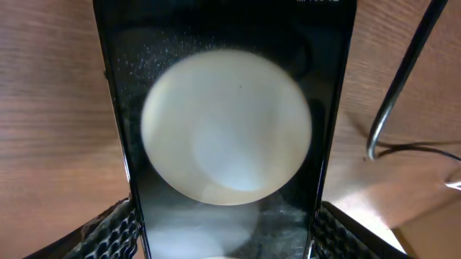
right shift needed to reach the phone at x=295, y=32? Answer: Yes
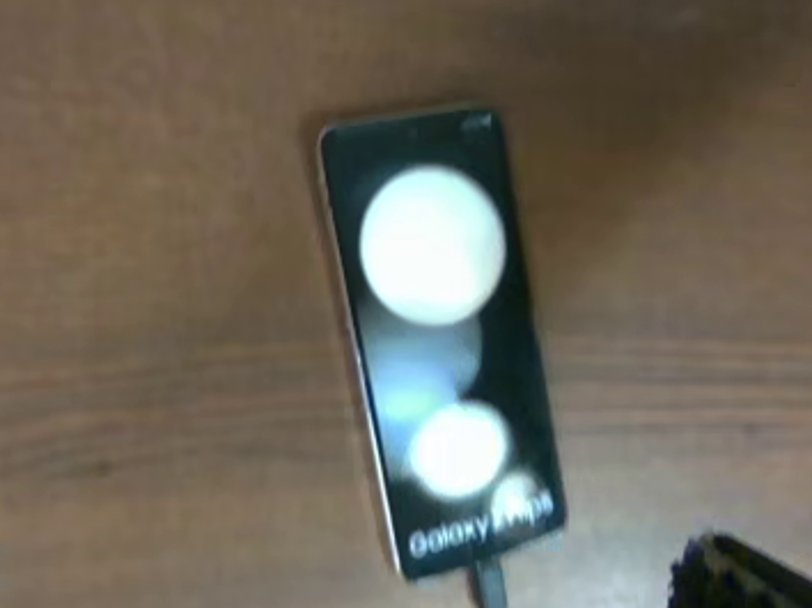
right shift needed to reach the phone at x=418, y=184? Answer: Yes
